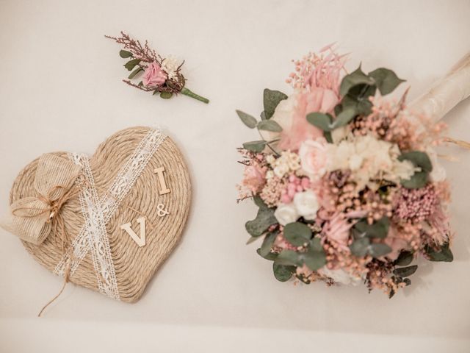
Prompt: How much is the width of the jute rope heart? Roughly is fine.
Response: 7 in.

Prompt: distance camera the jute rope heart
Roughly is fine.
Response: 25 in.

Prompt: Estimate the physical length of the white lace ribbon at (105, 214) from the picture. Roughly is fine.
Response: 6 in.

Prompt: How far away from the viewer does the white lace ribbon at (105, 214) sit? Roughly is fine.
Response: 25 in.

